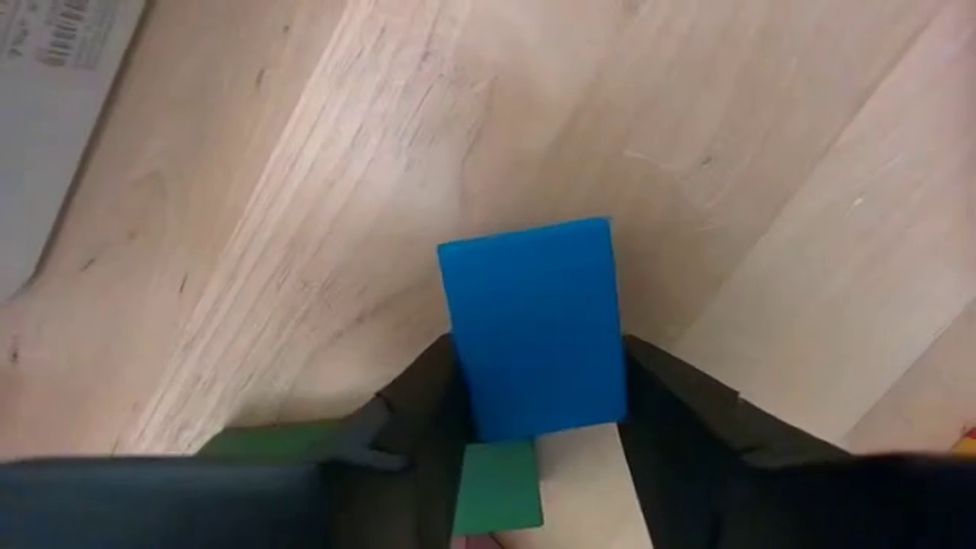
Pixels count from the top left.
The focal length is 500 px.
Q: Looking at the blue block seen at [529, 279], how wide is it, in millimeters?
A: Roughly 27 millimeters.
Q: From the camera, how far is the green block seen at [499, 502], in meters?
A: Somewhere near 0.099 meters.
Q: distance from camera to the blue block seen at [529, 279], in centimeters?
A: Somewhere near 8.0 centimeters.
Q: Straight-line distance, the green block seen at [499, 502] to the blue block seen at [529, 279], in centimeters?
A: approx 4.9 centimeters
